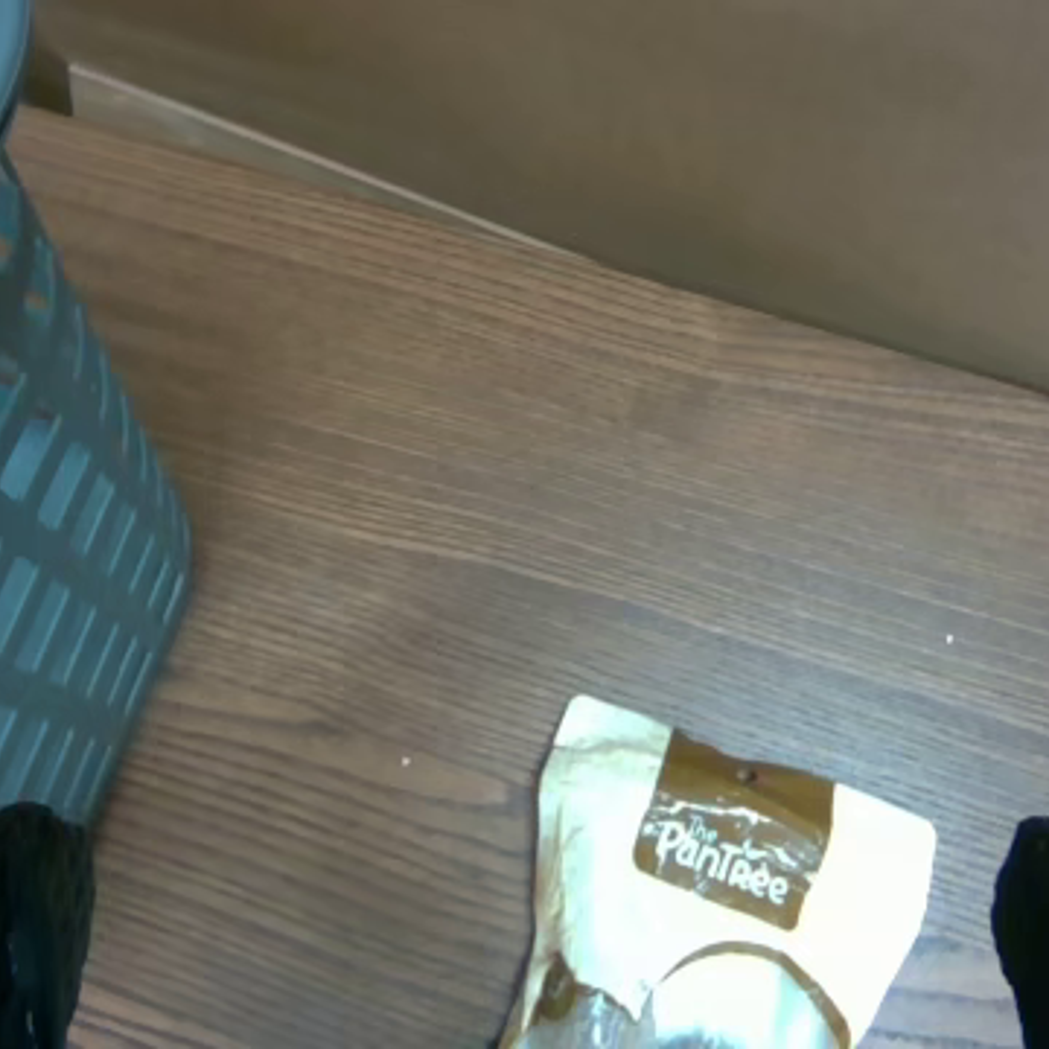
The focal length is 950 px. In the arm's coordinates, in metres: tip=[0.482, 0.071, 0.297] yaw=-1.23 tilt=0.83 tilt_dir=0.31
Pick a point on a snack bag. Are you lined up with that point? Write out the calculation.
Snack bag: at (735, 875)
Going straight down, the gripper lands at: (504, 891)
Error right in the image ≈ 0.087 m
Error up in the image ≈ 0.005 m
Image right, in the arm's axes = (cos(yaw), sin(yaw)) = (cos(-1.23), sin(-1.23)) = (0.334, -0.942)
Image up, in the arm's axes = (-sin(yaw), cos(yaw)) = (0.942, 0.334)
Move = error right × image right + error up × image up = 0.087 × (0.334, -0.942) + 0.005 × (0.942, 0.334) = (0.034, -0.080) m
Goal = tip + move = (0.482, 0.071) + (0.034, -0.080) = (0.516, -0.009) m
Length of the move = √(0.034² + (-0.080)²) = 0.087 m
Lined up (within 0.02 m)? 0.087 ≥ 0.02, so no
